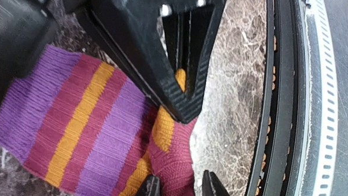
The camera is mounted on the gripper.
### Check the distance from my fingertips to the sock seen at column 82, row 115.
2.7 in.

